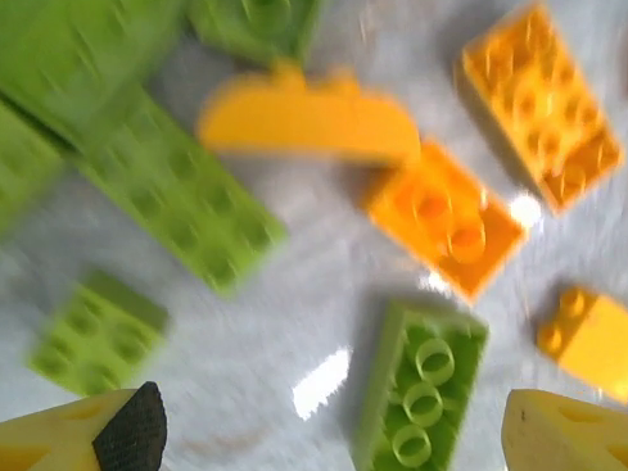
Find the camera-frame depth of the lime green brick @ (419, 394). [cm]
Approximately 17.4 cm.
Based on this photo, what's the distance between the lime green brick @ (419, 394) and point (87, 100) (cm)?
Approximately 14.3 cm.
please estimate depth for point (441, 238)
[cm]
Approximately 16.4 cm.
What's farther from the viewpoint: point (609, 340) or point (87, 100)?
Point (609, 340).
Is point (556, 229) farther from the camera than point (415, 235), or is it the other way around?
Point (556, 229).
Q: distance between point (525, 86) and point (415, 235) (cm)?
Approximately 5.9 cm.
